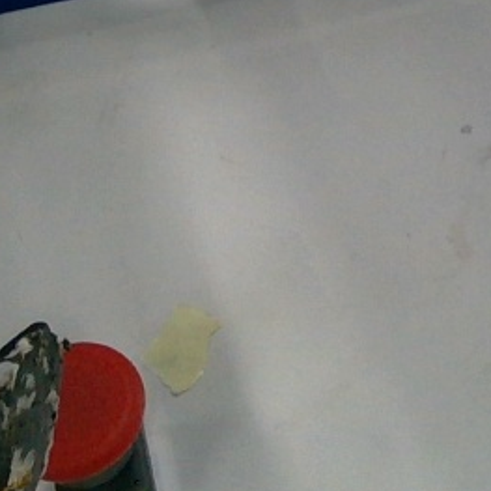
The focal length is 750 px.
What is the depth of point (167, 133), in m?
0.365
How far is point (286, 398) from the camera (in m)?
0.276
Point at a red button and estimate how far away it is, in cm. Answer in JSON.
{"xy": [99, 415], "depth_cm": 19.7}
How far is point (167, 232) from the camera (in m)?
0.326
